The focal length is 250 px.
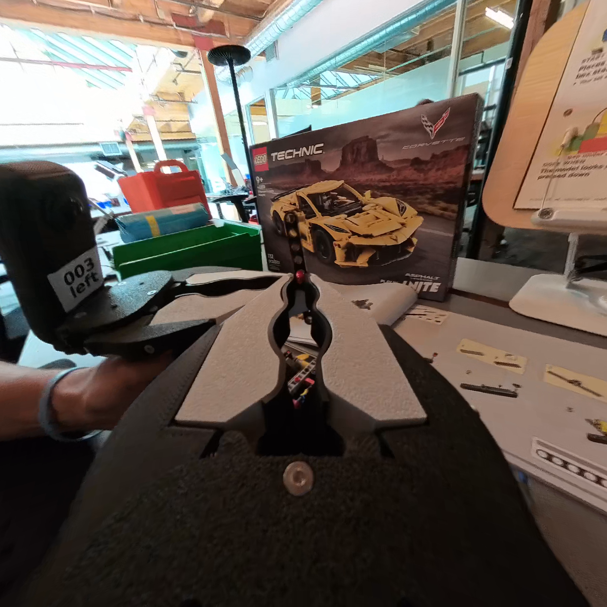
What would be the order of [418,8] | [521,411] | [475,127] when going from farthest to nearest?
1. [418,8]
2. [475,127]
3. [521,411]

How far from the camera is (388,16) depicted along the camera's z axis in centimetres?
323.0

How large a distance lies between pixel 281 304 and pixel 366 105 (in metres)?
5.016

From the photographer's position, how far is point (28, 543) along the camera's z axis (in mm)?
159

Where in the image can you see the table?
(492,427)

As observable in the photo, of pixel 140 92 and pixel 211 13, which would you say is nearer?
pixel 211 13

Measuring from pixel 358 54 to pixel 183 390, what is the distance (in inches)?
214.30

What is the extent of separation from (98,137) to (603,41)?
6.737 metres

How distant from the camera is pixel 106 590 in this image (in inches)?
1.48

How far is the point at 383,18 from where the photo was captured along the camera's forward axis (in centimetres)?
328.1

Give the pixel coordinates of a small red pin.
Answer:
(299, 275)

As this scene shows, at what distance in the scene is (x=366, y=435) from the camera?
6.0 centimetres

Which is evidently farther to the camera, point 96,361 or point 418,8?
point 418,8

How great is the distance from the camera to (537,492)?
170 mm

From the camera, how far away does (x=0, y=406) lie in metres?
0.190

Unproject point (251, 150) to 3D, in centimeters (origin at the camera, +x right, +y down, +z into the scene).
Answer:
(-10.3, -30.1, 50.1)

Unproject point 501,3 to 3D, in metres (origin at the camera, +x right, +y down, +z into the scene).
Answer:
(2.144, -3.245, 2.756)

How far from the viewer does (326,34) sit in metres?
3.886

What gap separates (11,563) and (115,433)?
0.197m
